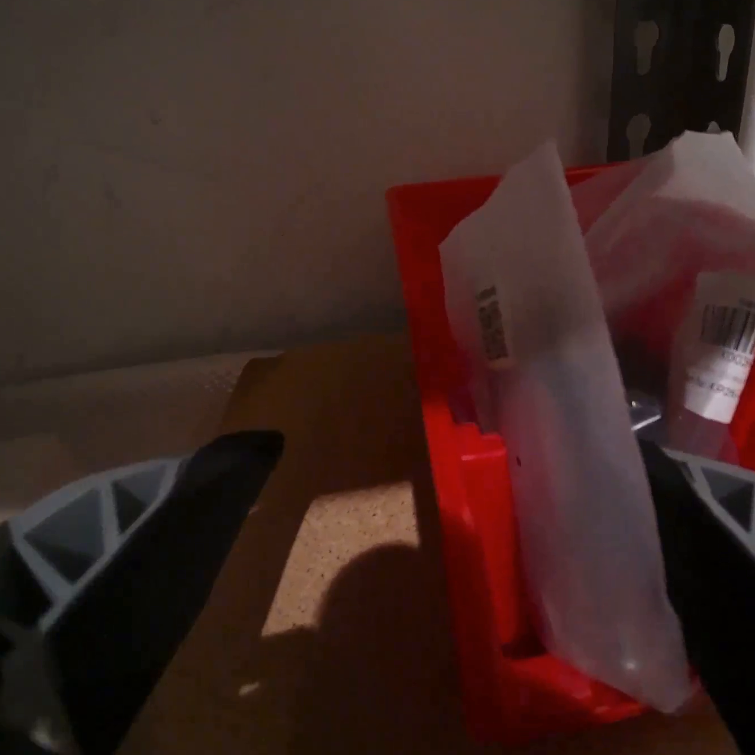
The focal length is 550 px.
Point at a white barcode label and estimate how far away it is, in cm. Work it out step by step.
Position in the image: (722, 332)
Opposite edges: (695, 412), (739, 273)
Span in pixels = sqrt((739 - 695)^2 + (412 - 273)^2) = 146 px
Real span: about 3.2 cm
Distance = focal length * real span / span in pixels = 550 * 3.2 / 146 = 12.1 cm
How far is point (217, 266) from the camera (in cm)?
24.0
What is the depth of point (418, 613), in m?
0.138
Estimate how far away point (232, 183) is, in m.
0.224
